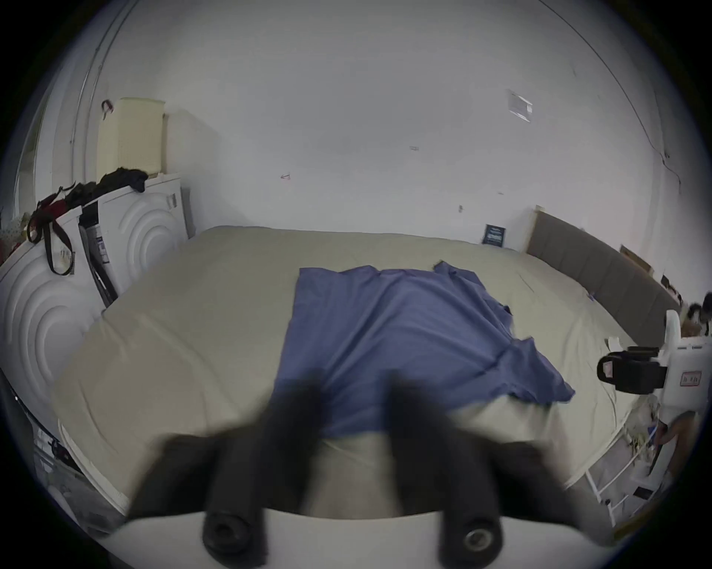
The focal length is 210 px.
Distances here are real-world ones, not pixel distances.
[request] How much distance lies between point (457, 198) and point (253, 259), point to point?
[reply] 108.1 centimeters
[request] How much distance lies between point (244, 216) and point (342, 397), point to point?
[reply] 110.8 centimeters
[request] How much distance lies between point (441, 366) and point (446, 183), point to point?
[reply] 102.7 centimeters
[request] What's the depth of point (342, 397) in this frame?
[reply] 28.9 centimeters
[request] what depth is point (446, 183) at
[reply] 100.1 centimeters
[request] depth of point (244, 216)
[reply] 103.5 centimeters
